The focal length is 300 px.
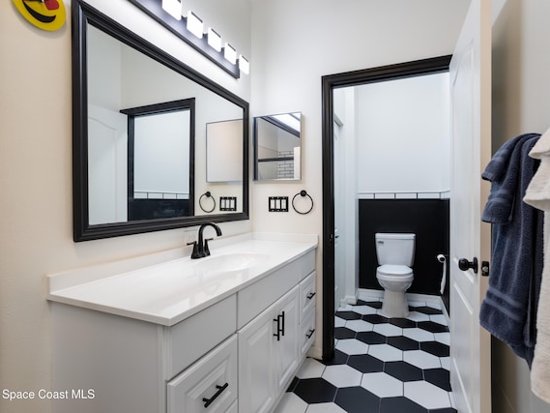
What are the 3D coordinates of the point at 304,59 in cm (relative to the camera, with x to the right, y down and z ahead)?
(22, -107, 217)

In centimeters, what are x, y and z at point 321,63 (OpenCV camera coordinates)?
(33, -102, 212)

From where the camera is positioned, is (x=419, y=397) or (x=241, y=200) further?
(x=241, y=200)

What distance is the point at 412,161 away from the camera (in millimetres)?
3323

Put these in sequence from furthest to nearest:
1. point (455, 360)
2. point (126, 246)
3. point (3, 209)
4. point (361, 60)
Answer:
point (361, 60), point (455, 360), point (126, 246), point (3, 209)

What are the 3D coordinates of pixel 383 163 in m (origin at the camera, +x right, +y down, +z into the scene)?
(1.25, -0.49, 3.44)

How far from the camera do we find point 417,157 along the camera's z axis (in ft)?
10.8

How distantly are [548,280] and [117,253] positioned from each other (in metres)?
1.39

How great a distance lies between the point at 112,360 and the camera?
0.89 m

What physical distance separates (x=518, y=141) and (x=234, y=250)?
4.83 feet

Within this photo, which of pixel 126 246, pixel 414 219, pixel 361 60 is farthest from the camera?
pixel 414 219

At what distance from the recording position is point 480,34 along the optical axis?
1085 millimetres

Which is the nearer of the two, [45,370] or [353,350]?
[45,370]

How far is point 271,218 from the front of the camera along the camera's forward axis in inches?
90.1

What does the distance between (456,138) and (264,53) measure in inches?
59.4

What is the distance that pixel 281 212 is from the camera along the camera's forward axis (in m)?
2.25

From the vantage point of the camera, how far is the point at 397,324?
8.91 ft

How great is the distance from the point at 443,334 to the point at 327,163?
5.85 ft

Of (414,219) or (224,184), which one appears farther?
(414,219)

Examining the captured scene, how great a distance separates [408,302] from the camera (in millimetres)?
3290

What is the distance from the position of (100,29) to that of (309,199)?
1517 millimetres

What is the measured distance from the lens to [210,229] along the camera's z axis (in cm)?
187

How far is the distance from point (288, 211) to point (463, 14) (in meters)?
1.62
